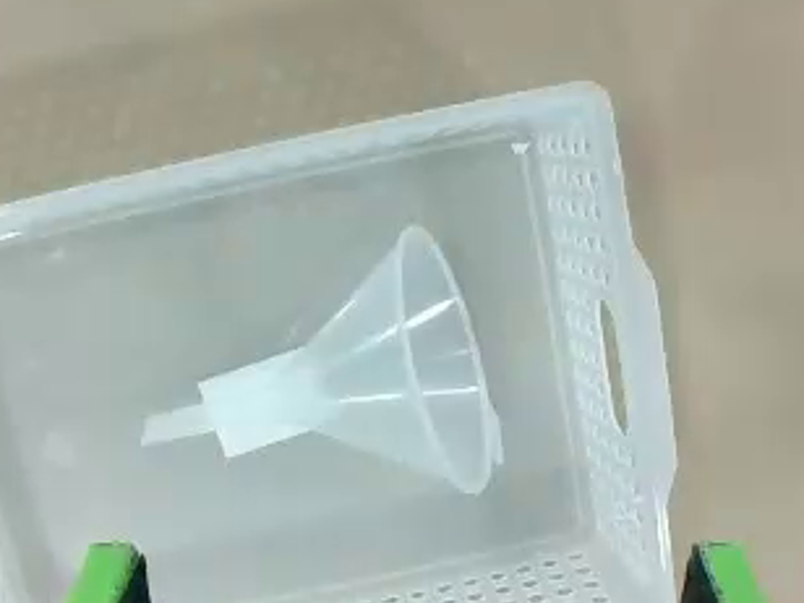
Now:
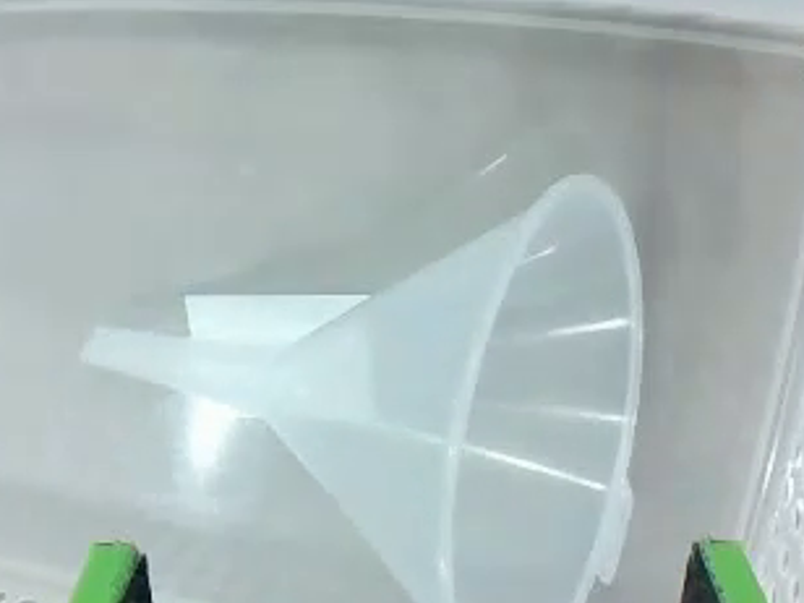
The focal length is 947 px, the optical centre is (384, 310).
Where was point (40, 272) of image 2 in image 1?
[91, 404]
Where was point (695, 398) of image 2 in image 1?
[510, 345]
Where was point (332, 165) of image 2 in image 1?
[265, 278]
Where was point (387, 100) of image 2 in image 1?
[287, 231]
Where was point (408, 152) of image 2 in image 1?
[306, 257]
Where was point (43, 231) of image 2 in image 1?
[88, 375]
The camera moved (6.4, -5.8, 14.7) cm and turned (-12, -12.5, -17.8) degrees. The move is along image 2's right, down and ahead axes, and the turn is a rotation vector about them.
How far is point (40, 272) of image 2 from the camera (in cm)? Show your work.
Match in image 1: (91, 404)
Lens distortion: too large to triangulate
Depth ≈ 25.4 cm
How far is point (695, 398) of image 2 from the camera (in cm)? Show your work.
Match in image 1: (510, 345)
Lens distortion: too large to triangulate
Depth ≈ 22.7 cm
